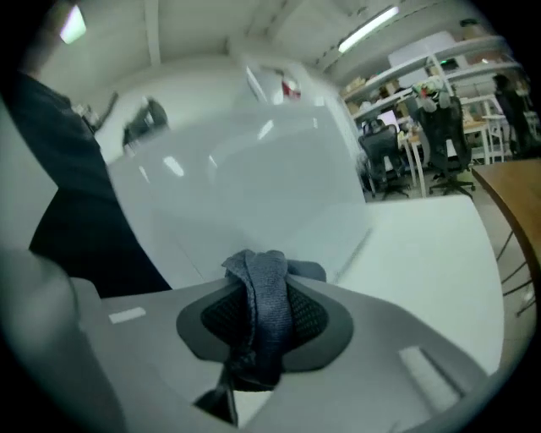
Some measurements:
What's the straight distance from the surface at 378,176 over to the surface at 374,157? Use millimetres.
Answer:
226 mm
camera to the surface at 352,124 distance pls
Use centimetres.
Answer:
155.6 cm
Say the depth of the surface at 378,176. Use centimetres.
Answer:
120.7 cm
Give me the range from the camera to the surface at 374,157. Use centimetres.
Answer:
112.9 cm
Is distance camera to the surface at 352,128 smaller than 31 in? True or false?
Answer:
false
